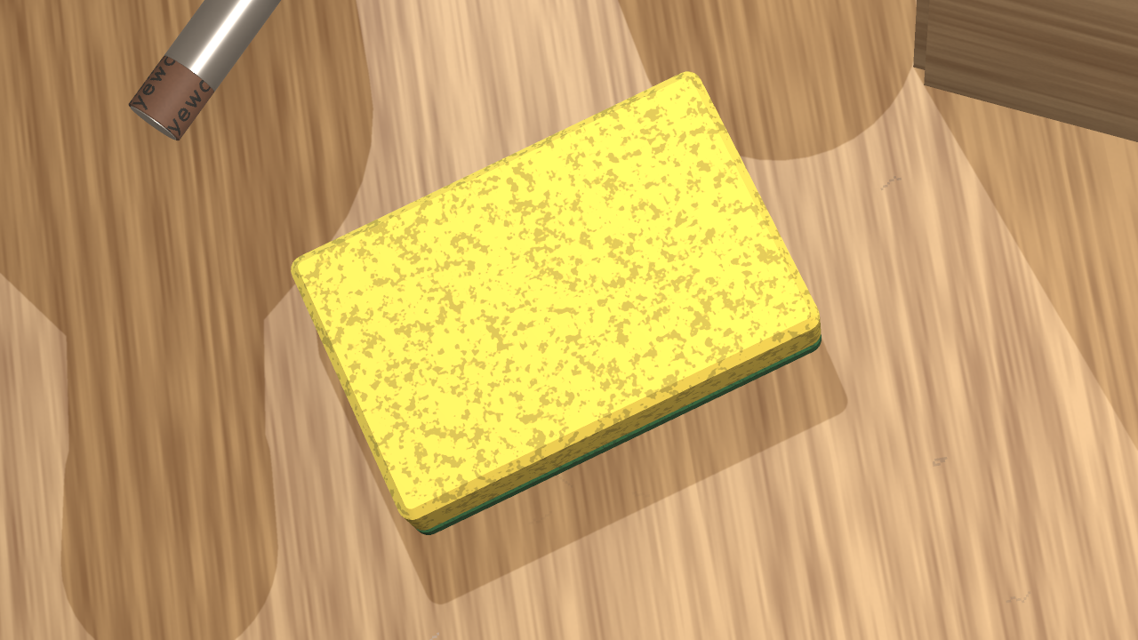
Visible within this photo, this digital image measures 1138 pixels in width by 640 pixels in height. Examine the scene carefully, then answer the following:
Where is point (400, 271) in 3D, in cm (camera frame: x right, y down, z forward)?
(-3.7, -1.1, 56.1)

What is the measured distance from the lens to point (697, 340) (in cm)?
55.0

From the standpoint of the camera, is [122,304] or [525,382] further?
[122,304]

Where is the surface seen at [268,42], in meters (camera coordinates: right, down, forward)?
(-0.071, -0.065, 0.604)

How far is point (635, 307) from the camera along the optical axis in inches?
21.79

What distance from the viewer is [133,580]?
0.58m

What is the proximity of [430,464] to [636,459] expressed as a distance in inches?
1.93

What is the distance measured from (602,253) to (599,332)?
1.7 cm

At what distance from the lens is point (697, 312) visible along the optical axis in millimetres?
552

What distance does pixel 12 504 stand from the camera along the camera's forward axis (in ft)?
1.92

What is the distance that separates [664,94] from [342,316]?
86mm

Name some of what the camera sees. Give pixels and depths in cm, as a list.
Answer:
- sponge (556,304): 55.6 cm

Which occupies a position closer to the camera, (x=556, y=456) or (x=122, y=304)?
(x=556, y=456)

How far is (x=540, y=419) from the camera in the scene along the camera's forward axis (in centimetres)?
55.0

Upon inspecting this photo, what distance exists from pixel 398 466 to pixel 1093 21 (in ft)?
0.56

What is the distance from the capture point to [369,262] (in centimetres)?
56.3

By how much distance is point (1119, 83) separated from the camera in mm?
542
